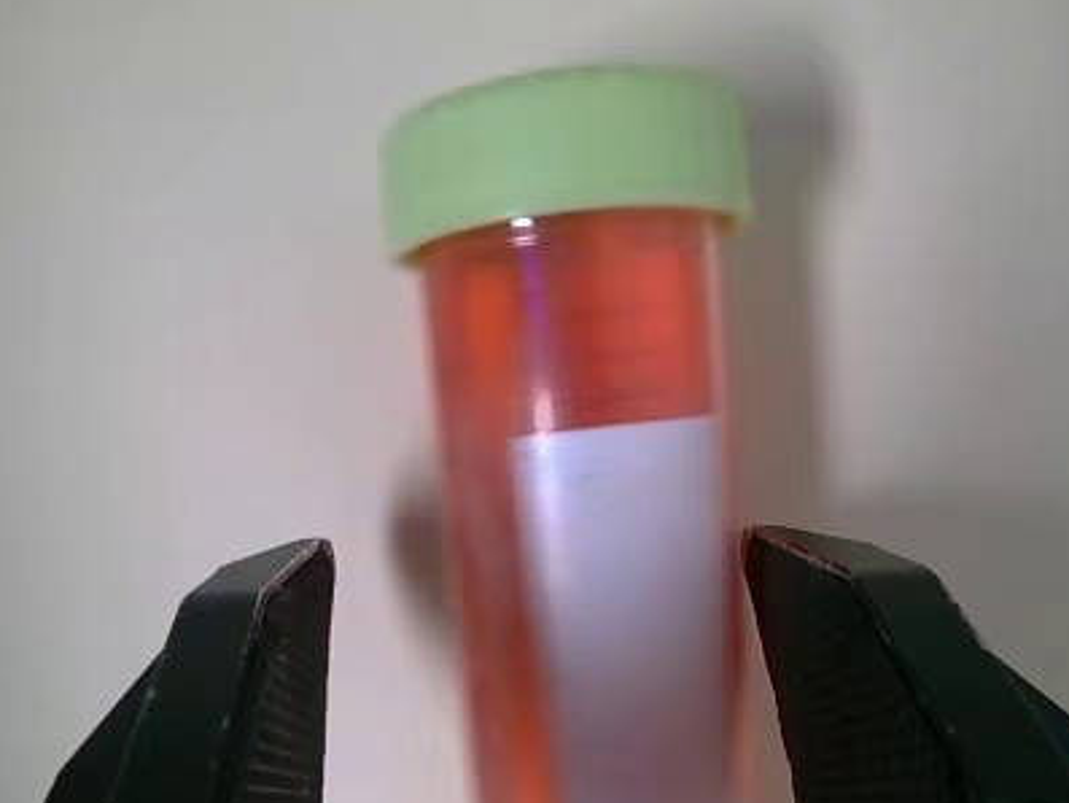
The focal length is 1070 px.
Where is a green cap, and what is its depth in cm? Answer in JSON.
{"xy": [556, 141], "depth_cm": 8.4}
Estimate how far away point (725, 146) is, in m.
0.092
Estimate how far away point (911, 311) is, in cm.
10.9
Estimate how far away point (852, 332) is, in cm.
11.0
